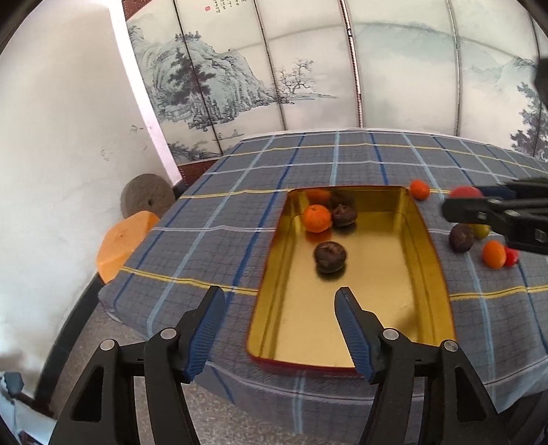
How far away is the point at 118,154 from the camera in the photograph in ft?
4.133

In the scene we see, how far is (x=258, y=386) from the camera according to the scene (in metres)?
0.173

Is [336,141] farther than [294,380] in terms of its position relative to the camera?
Yes

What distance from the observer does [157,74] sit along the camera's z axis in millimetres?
1148

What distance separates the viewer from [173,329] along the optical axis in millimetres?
73

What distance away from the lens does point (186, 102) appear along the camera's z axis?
1274 mm

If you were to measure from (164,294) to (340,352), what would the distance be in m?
0.244

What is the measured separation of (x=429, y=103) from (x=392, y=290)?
0.965 metres

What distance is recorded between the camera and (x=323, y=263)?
243 mm

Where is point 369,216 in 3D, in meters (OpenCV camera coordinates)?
(0.144, -0.011, 0.311)

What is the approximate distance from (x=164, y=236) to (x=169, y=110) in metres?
1.394

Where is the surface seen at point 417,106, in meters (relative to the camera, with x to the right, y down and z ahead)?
(0.636, -0.529, 0.738)

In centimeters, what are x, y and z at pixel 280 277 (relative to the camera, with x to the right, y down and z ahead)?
(0.8, 6.6, 25.9)

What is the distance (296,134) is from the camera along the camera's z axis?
666 mm

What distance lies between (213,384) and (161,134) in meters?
1.773

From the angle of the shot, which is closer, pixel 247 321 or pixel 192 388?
pixel 247 321

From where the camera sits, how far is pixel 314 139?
603mm

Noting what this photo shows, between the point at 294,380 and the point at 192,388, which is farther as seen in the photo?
the point at 192,388

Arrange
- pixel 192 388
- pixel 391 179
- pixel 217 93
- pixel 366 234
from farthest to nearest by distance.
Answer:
pixel 217 93 → pixel 192 388 → pixel 391 179 → pixel 366 234

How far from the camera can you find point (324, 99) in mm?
953

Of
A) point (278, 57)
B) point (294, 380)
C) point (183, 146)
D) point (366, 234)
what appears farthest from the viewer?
point (183, 146)

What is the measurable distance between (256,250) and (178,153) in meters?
1.610

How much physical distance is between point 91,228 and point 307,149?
1441mm
